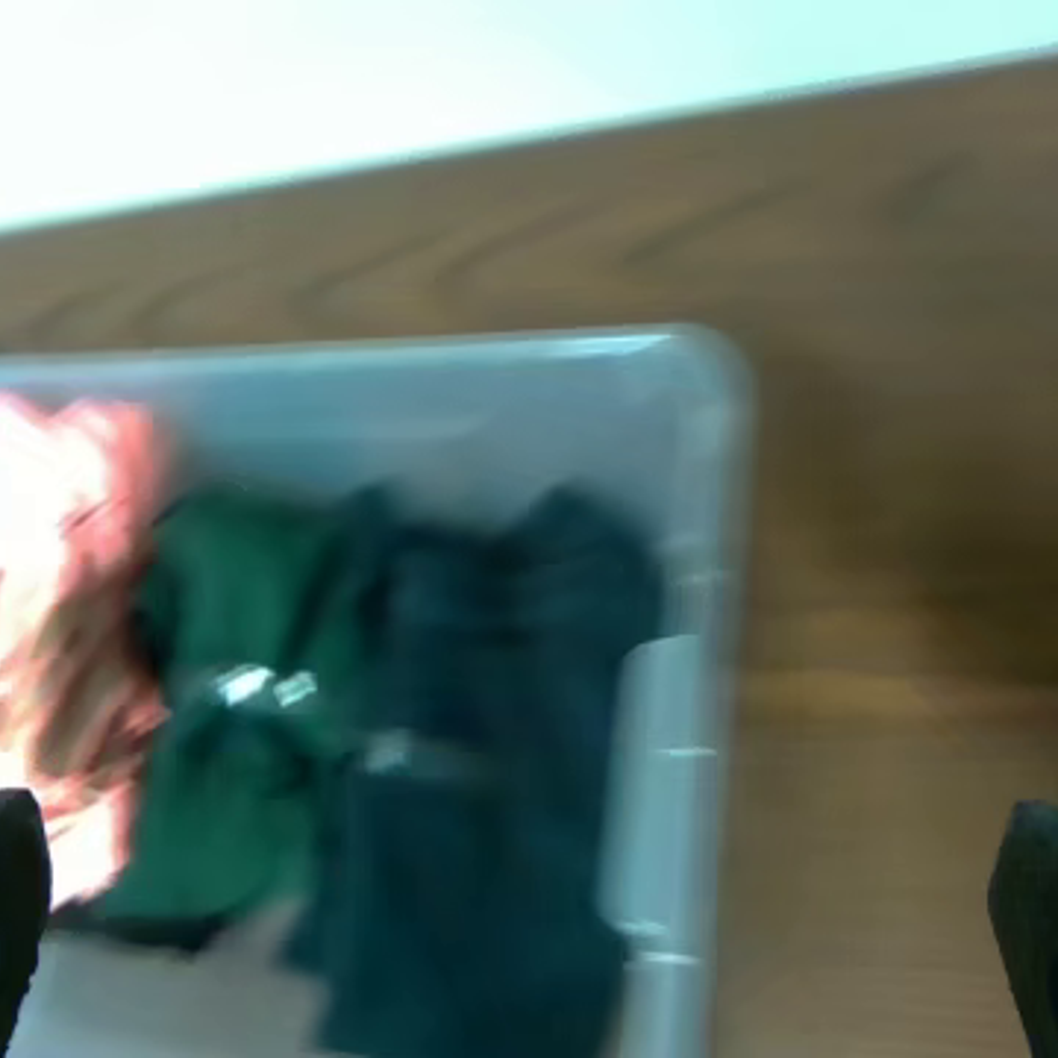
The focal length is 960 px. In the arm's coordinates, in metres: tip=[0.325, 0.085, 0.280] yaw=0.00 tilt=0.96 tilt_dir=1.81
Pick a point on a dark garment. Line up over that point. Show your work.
Dark garment: at (465, 953)
Going straight down, the gripper lands at: (775, 993)
Offset right in the picture ≈ -0.090 m
Offset up in the picture ≈ 0.010 m
Picture right, in the arm's axes = (cos(yaw), sin(yaw)) = (cos(0.00), sin(0.00)) = (1.000, 0.000)
Picture up, in the arm's axes = (-sin(yaw), cos(yaw)) = (0.000, 1.000)
Move = offset right · picture right + offset up · picture up = -0.090 · (1.000, 0.000) + 0.010 · (0.000, 1.000) = (-0.090, 0.010) m
New position = tip + move = (0.325, 0.085) + (-0.090, 0.010) = (0.235, 0.095) m
Distance to move = √((-0.090)² + 0.010²) = 0.091 m
Lined up already (within 0.02 m)? 0.091 ≥ 0.02, so no
